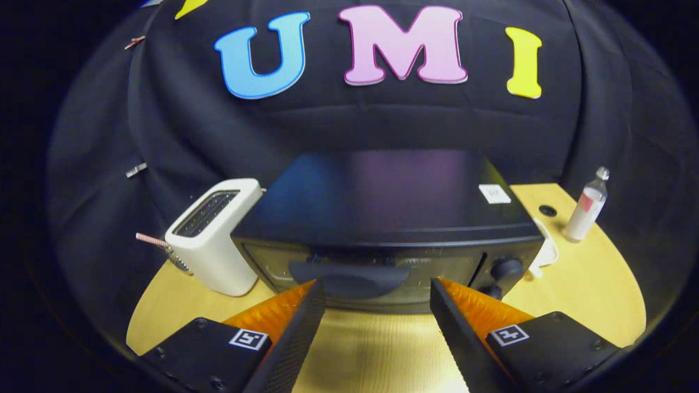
the depth at the white slot toaster? Measure in centimeters.
27.3 cm
Of the door handle and the spot at (198,116), which lies nearer to the camera?
the door handle
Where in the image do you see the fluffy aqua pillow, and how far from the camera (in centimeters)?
This photo doesn't show any fluffy aqua pillow.
How far is the black toaster oven located at (381,213) from where the picture was taken? Measure in centimeters.
21.3 cm
